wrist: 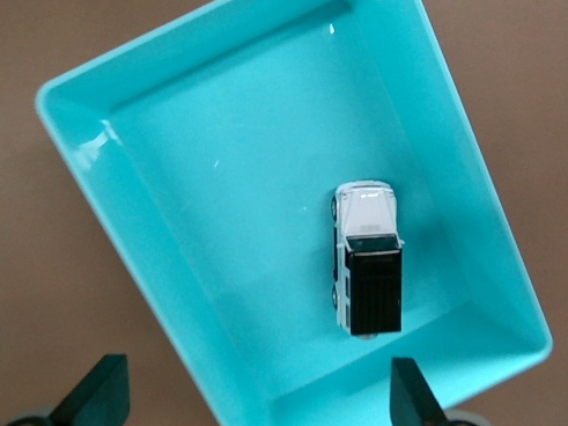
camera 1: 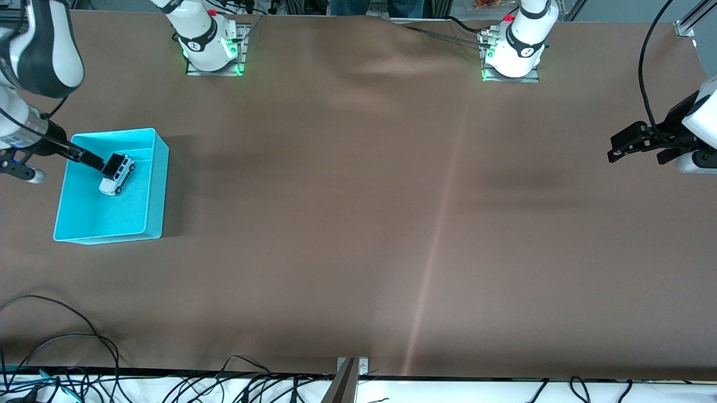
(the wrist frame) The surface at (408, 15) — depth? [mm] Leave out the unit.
282

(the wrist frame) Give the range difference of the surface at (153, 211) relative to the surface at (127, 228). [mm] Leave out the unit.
65

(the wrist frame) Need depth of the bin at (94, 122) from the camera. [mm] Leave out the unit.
343

